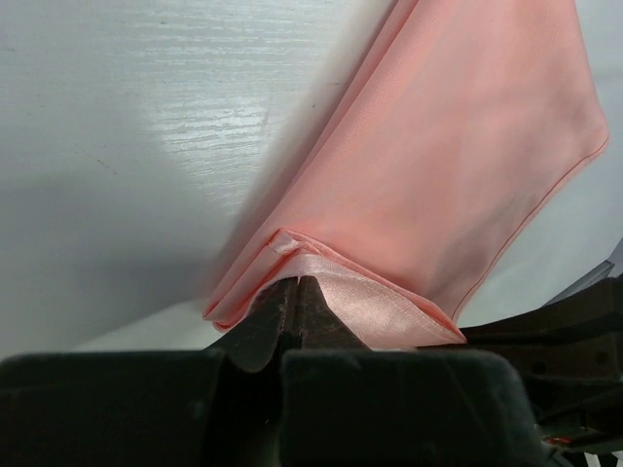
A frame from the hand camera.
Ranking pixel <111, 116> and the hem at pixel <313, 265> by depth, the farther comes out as the hem at pixel <313, 265>.
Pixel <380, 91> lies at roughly 13.5 centimetres from the camera.
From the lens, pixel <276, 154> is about 13.1 centimetres away.
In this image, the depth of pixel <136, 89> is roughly 9.4 centimetres.
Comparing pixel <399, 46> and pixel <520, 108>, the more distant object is pixel <520, 108>.
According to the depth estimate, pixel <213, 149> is 11.6 centimetres from the camera.
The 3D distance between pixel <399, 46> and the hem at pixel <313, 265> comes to 8.5 centimetres.
